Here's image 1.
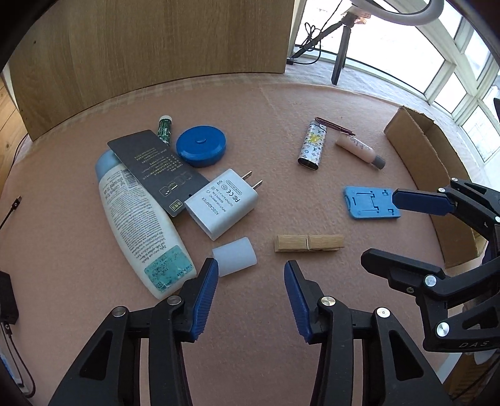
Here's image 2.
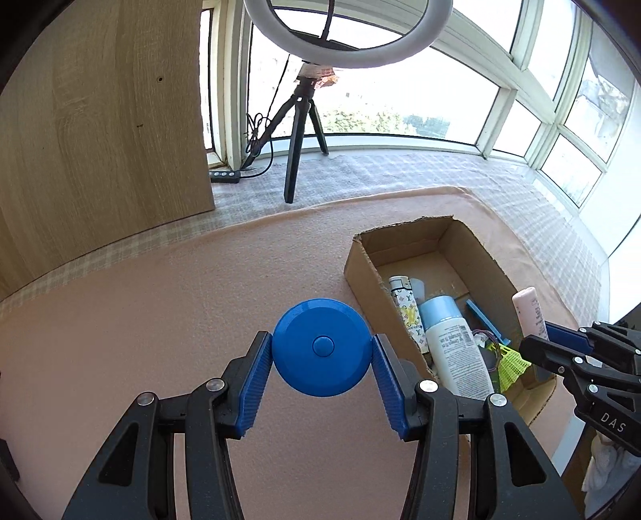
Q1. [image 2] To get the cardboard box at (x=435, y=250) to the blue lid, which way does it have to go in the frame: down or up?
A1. Down

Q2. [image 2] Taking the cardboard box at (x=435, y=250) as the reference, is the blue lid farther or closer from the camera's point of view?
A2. Closer

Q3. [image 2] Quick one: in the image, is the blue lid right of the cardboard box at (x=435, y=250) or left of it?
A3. Left

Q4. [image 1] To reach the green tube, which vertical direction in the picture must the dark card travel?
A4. Up

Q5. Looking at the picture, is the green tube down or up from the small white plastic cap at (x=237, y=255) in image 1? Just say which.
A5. Up

